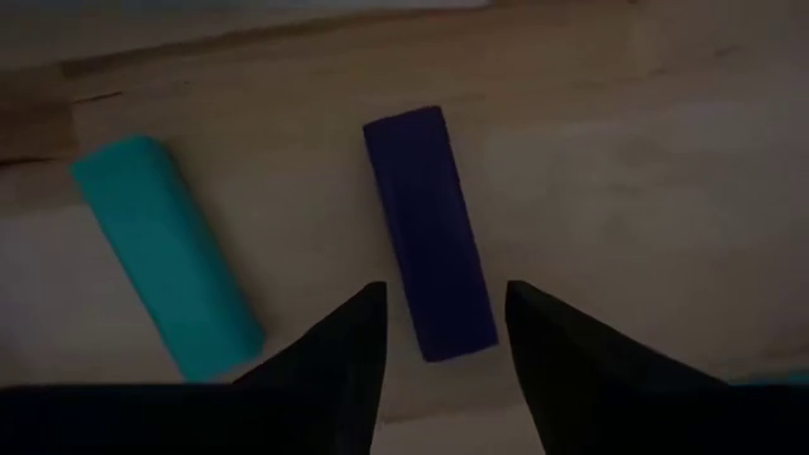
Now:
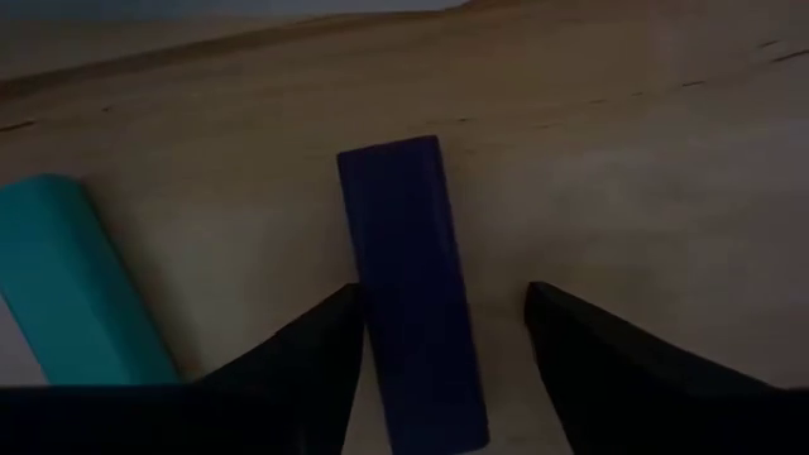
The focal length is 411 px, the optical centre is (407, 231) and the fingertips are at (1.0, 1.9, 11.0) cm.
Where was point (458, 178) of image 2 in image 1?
[462, 140]
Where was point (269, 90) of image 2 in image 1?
[313, 70]
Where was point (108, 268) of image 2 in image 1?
[190, 214]
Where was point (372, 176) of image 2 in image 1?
[393, 145]
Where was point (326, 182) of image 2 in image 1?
[356, 146]
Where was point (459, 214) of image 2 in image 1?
[464, 168]
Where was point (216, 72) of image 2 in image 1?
[270, 54]
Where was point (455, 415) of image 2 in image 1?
[467, 318]
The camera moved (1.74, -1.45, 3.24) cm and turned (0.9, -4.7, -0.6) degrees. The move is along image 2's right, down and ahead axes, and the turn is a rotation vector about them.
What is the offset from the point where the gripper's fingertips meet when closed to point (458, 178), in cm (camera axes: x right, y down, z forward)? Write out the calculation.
In image 1: (462, 140)
Lens distortion: small
Corrected for the turn = (462, 140) rotated by (-0.9, 4.7, 0.6) degrees = (497, 146)
Disparity in x = 497 − 458 = 39 px
Pixels from centre = 497 − 407 = 90 px
Depth = (focal length × move right − pixels from centre × move ahead) ÷ disparity = (411 × 1.74 − 90 × 3.24) ÷ 39 = (715.14 − 291.6) ÷ 39 = 423.54 ÷ 39 = 10.9 cm
Right of the camera = (x − centre x) × depth ÷ focal length = (458 − 407) × 10.9 ÷ 411 = 1.4 cm
Down from the camera = (y − centre y) × depth ÷ focal length = (178 − 231) × 10.9 ÷ 411 = -1.4 cm
Offset = (right, down, depth) − fingertips = (1.4, -1.4, 10.9) − (1.0, 1.9, 11.0) = (0.4, -3.3, -0.1) cm
Between the fingers? no
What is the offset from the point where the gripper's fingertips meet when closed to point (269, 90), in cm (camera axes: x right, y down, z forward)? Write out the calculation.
In image 1: (313, 70)
Lens distortion: small
Corrected for the turn = (313, 70) rotated by (-0.9, 4.7, 0.6) degrees = (350, 79)
Disparity in x = 350 − 269 = 81 px
Pixels from centre = 350 − 407 = -57 px
Depth = (focal length × move right − pixels from centre × move ahead) ÷ disparity = (411 × 1.74 − (-57) × 3.24) ÷ 81 = (715.14 − (-184.68)) ÷ 81 = 899.82 ÷ 81 = 11.1 cm
Right of the camera = (x − centre x) × depth ÷ focal length = (269 − 407) × 11.1 ÷ 411 = -3.7 cm
Down from the camera = (y − centre y) × depth ÷ focal length = (90 − 231) × 11.1 ÷ 411 = -3.8 cm
Offset = (right, down, depth) − fingertips = (-3.7, -3.8, 11.1) − (1.0, 1.9, 11.0) = (-4.7, -5.7, 0.1) cm
Between the fingers? no
